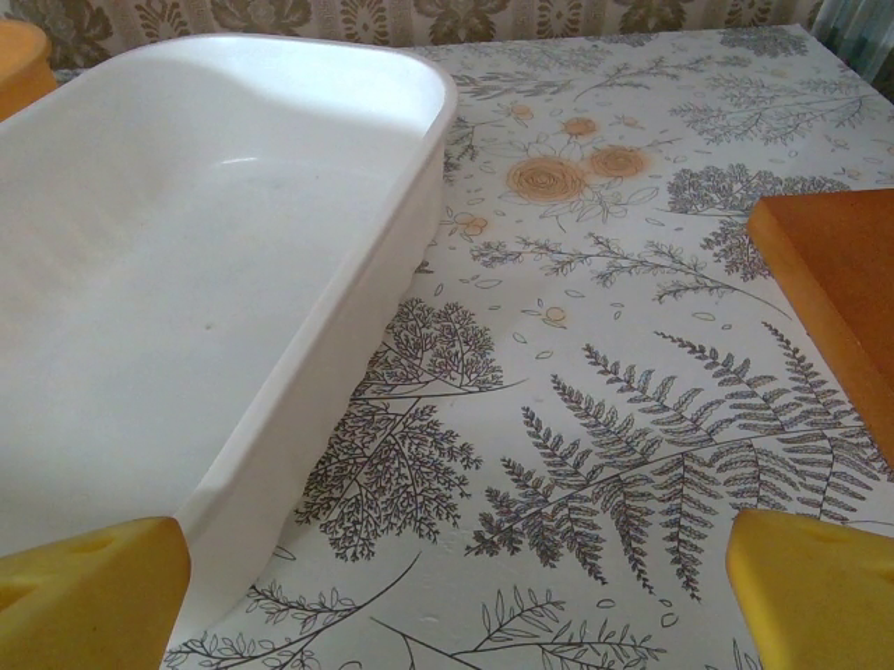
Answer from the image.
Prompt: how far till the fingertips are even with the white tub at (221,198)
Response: 8 in or so.

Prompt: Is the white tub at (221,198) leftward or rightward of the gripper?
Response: The answer is left.

